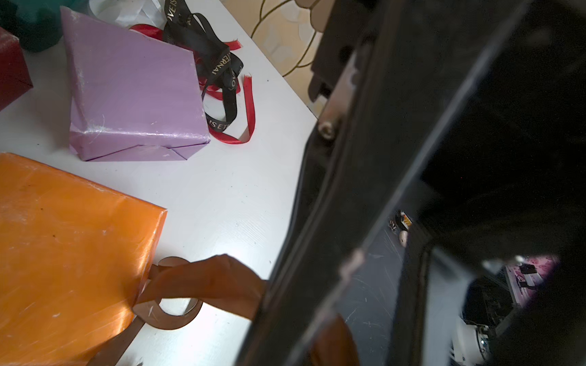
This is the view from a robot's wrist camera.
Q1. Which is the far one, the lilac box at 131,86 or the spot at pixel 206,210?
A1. The spot at pixel 206,210.

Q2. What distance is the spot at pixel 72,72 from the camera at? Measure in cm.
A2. 21.4 cm.

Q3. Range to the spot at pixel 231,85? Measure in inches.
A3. 16.4 in.

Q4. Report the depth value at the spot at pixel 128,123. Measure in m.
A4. 0.234 m.

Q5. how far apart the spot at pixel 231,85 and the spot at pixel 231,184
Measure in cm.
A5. 17.3 cm.

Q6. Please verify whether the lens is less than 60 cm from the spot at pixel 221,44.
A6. Yep.

